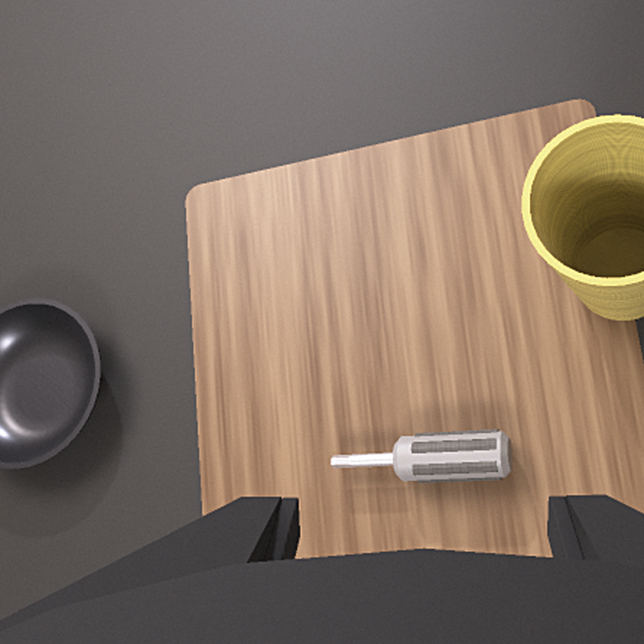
### What's the along-axis gap between the gripper tips and the screwdriver @ (x=442, y=457)? I need it in inches. Reply in plain English.
Looking down the gripper's axis, the fingertips are behind the screwdriver @ (x=442, y=457) by 11.1 in.

### How far is the bowl @ (x=28, y=383) beyond where the jaws currently end, along the gripper axis? I need it in inches. Reply in plain English.
Along the gripper's pointing direction, the bowl @ (x=28, y=383) lies ahead of the fingertips by 14.7 in.

### How far into the scene is the cup @ (x=615, y=211), counting from the camera? I need it in inches. Reply in plain English.
The cup @ (x=615, y=211) appears at a camera distance of 17.1 in.

### camera to the surface at (x=309, y=198) distance pls
I need it in inches. Reply in plain English.
The surface at (x=309, y=198) appears at a camera distance of 19.8 in.

### How far to the side of the end effector does the bowl @ (x=28, y=383) lie? I need it in inches. Reply in plain English.
The sideways correction needed to align the end effector with the bowl @ (x=28, y=383) is 8.6 in left.

### Where does the cup @ (x=615, y=211) sit laterally compared with the fingertips? I need it in inches. Reply in plain English.
The sideways correction needed to align the end effector with the cup @ (x=615, y=211) is 3.6 in right.

